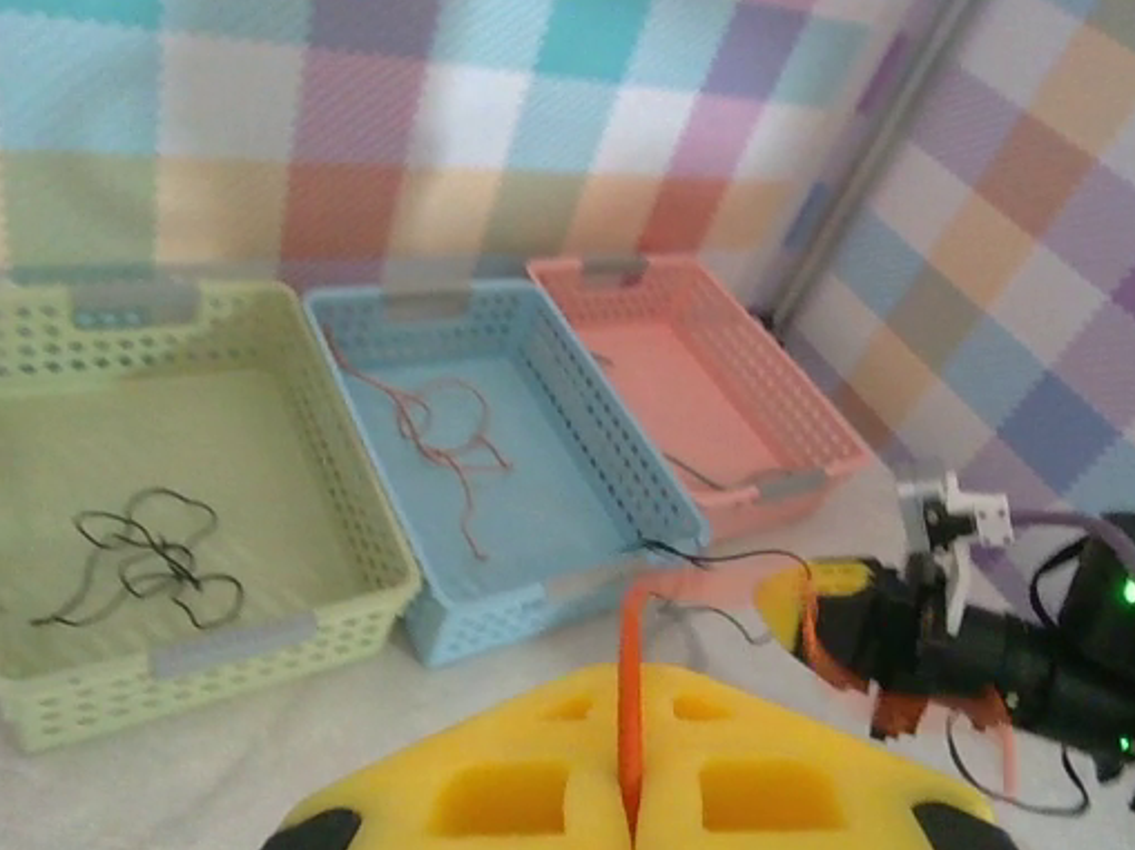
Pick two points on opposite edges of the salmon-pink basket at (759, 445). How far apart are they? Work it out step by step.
True size ≈ 29.9 cm
Opposite edges: (627, 258), (805, 514)
Apparent size = √((805 − 627)² + (514 − 258)²) = 312 px
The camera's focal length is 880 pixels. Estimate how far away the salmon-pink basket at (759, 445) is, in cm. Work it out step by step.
Distance from the camera = focal length × true size ÷ apparent size = 880 × 29.9 ÷ 312 = 84.3 cm
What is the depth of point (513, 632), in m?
0.575
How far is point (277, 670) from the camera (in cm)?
49.8
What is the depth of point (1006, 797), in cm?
64.0
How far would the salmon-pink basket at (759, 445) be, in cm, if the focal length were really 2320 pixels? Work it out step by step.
Distance from the camera = focal length × true size ÷ apparent size = 2320 × 29.9 ÷ 312 = 222.3 cm
